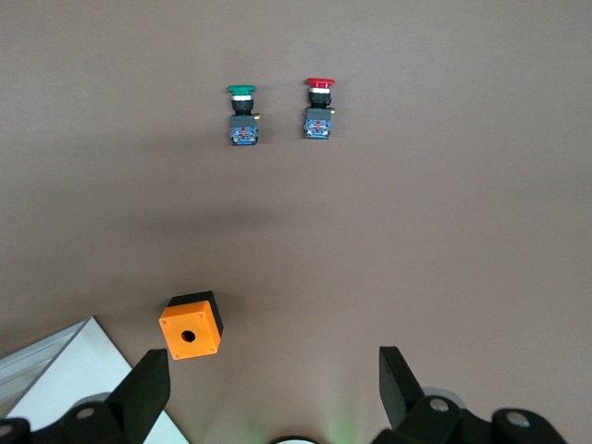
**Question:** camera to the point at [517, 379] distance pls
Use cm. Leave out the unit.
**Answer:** 66.7

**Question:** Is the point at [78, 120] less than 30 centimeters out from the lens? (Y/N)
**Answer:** N

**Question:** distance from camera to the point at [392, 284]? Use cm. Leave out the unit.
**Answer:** 59.6

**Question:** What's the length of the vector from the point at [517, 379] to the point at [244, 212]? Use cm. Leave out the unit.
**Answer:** 59.6

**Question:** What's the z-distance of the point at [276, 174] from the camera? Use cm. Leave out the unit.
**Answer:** 53.3

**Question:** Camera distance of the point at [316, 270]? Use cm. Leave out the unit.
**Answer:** 58.6

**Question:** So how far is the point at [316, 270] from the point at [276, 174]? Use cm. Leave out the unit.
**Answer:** 17.1

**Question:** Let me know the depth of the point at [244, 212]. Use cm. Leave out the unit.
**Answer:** 55.2

